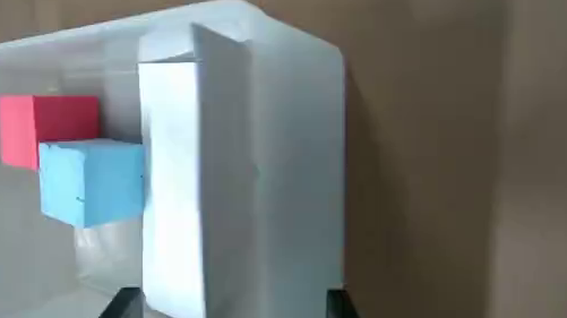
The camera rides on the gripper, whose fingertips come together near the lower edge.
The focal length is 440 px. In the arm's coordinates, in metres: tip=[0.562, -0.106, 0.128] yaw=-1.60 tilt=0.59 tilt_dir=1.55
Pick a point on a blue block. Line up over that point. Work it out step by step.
Blue block: pixel (93, 181)
Spot straight below the gripper: (370, 222)
Offset right in the image: about -0.198 m
Offset up in the image: about 0.014 m
Image right, in the arm's axes = (cos(yaw), sin(yaw)) = (cos(-1.60), sin(-1.60)) = (-0.029, -1.000)
Image up, in the arm's axes = (-sin(yaw), cos(yaw)) = (1.000, -0.029)
Move = offset right * image right + offset up * image up = -0.198 * (-0.029, -1.000) + 0.014 * (1.000, -0.029) = (0.020, 0.198) m
Target = tip + move = (0.562, -0.106) + (0.020, 0.198) = (0.582, 0.092) m
Distance to move = sqrt(0.020^2 + 0.198^2) = 0.199 m
Lined up to begin with (within 0.02 m)? 0.199 >= 0.02, so no
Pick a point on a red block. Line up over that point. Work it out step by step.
Red block: pixel (48, 125)
Spot straight below the gripper: (370, 222)
Offset right in the image: about -0.260 m
Offset up in the image: about 0.055 m
Image right, in the arm's axes = (cos(yaw), sin(yaw)) = (cos(-1.60), sin(-1.60)) = (-0.029, -1.000)
Image up, in the arm's axes = (-sin(yaw), cos(yaw)) = (1.000, -0.029)
Move = offset right * image right + offset up * image up = -0.260 * (-0.029, -1.000) + 0.055 * (1.000, -0.029) = (0.063, 0.258) m
Target = tip + move = (0.562, -0.106) + (0.063, 0.258) = (0.625, 0.152) m
Distance to move = sqrt(0.063^2 + 0.258^2) = 0.266 m
Lined up to begin with (within 0.02 m)? 0.266 >= 0.02, so no
